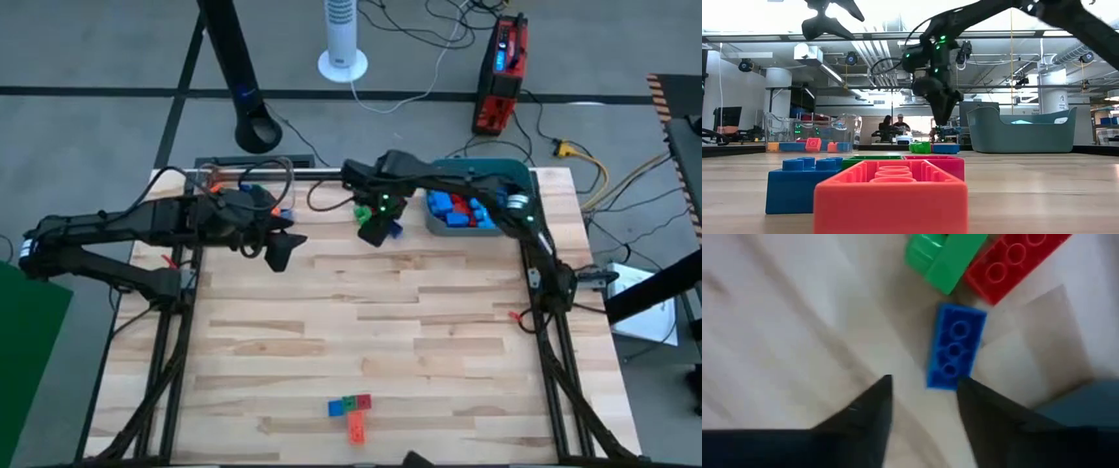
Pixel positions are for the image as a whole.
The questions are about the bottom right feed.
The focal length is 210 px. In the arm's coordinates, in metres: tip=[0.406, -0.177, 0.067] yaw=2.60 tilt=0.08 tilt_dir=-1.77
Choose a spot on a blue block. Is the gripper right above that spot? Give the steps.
Blue block: at (955, 356)
Spot straight below the gripper: (923, 347)
Offset right in the image ≈ 0.023 m
Offset up in the image ≈ -0.001 m
Image right, in the arm's axes = (cos(yaw), sin(yaw)) = (cos(2.60), sin(2.60)) = (-0.857, 0.516)
Image up, in the arm's axes = (-sin(yaw), cos(yaw)) = (-0.516, -0.857)
Move = offset right × image right + offset up × image up = 0.023 × (-0.857, 0.516) + (-0.001) × (-0.516, -0.857) = (-0.019, 0.013) m
Goal = tip + move = (0.406, -0.177) + (-0.019, 0.013) = (0.387, -0.164) m
Length of the move = √((-0.019)² + 0.013²) = 0.023 m
Lined up (within 0.02 m)? 0.023 ≥ 0.02, so no
